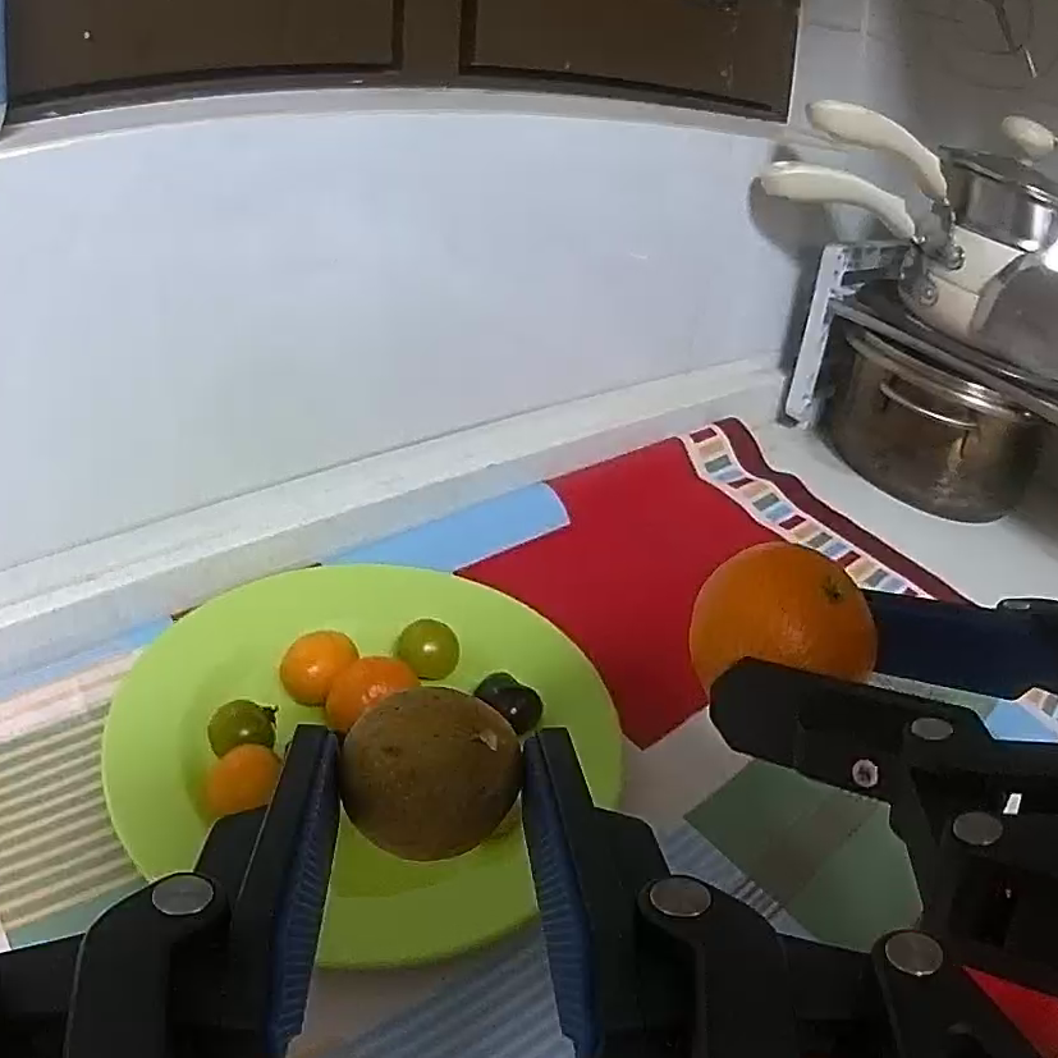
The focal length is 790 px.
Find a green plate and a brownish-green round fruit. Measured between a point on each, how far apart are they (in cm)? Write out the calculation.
Green plate: pixel (392, 908), depth ≈ 25.9 cm
Brownish-green round fruit: pixel (427, 769), depth ≈ 10.8 cm
Difference across the image ≈ 9.8 cm
Depth difference = 25.9 - 10.8 = 15.1 cm
Straight-line distance = √(difference across the image² + depth difference²) = √(9.8² + 15.1²) = 18.0 cm
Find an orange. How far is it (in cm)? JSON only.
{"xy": [775, 601], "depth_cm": 14.1}
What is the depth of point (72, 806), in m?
0.295
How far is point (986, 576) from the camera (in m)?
0.462
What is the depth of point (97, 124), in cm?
26.6
